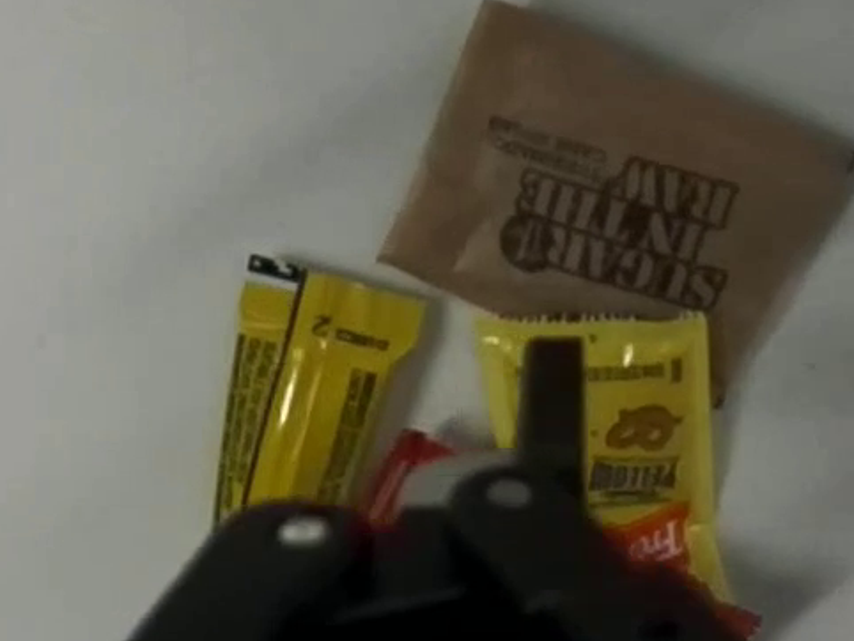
**Question:** 2.8 cm of clearance, enough for the brown sugar packet? True or false?
**Answer:** False

**Question:** What's the physical length of the brown sugar packet? Reply in plain English.
**Answer:** The longest measurement of the brown sugar packet is around 6.4 cm.

